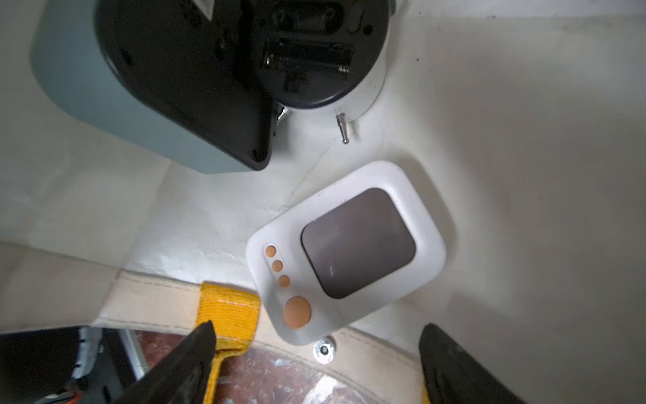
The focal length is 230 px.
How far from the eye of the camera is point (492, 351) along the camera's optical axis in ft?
0.433

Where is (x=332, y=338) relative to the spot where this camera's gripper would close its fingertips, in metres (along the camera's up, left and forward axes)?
(-0.033, -0.011, 0.056)

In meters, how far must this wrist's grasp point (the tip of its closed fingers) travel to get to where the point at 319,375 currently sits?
0.081

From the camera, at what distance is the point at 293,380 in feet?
0.513

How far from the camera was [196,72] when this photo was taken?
0.099 meters

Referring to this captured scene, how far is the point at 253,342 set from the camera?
160 millimetres

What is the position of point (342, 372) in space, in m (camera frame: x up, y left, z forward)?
(-0.103, -0.017, 0.147)

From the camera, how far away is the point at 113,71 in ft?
0.232

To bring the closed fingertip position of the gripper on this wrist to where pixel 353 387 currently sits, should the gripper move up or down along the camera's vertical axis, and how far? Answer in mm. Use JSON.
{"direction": "down", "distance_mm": 59}

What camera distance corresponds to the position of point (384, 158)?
0.146 meters

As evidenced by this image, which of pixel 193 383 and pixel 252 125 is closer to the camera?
pixel 193 383

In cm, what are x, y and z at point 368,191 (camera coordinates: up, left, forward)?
(0.6, -3.0, 12.9)

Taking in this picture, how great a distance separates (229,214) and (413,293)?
0.133 meters

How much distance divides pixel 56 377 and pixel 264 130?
0.706 feet

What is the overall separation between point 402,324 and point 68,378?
241mm

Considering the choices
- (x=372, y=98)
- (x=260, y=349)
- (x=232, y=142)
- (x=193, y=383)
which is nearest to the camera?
(x=193, y=383)

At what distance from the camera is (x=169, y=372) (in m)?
0.067

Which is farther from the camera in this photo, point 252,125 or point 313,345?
point 313,345

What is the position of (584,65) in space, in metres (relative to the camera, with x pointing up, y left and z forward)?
(0.075, -0.156, 0.131)

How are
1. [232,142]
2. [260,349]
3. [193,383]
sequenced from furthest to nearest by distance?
[260,349] → [232,142] → [193,383]

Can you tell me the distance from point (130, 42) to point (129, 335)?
0.675 ft

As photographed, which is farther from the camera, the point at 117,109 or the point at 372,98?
the point at 372,98

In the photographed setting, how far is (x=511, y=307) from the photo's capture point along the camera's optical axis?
0.435ft

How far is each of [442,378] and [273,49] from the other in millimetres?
161

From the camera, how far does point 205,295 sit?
164 millimetres

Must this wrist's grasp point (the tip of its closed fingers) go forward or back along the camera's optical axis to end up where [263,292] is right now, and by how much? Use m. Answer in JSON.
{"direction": "forward", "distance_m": 0.042}

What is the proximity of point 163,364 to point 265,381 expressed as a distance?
116mm
